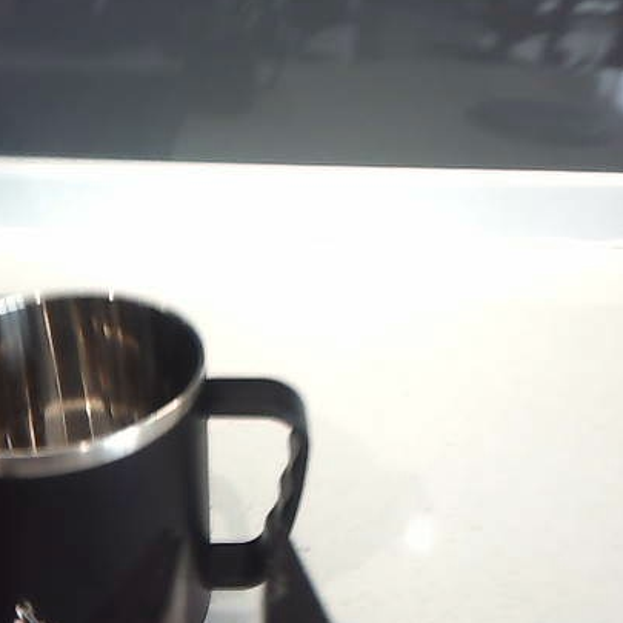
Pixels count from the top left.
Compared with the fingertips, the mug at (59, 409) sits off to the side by 7 centimeters left.
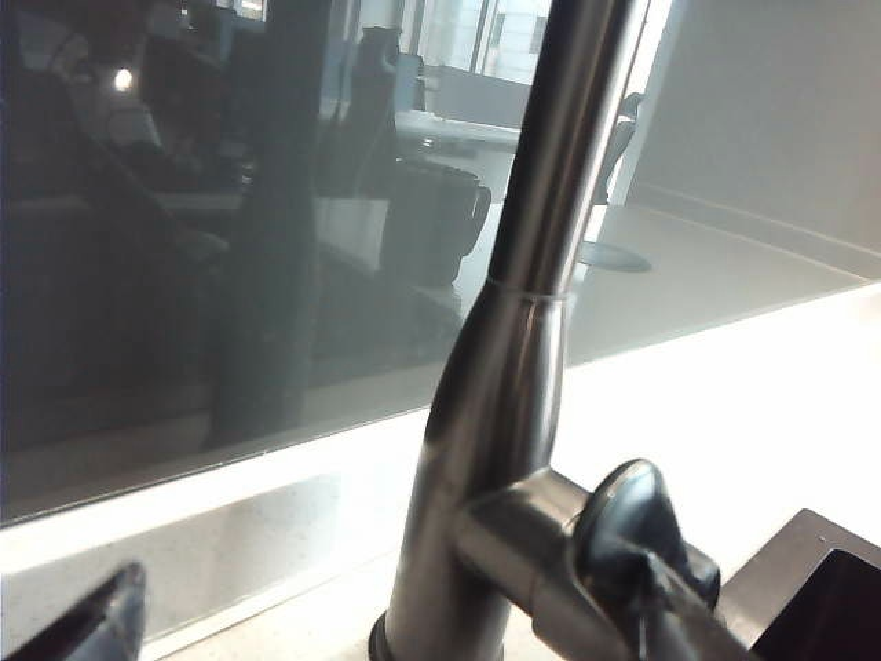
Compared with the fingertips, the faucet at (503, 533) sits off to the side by 2 centimeters right.
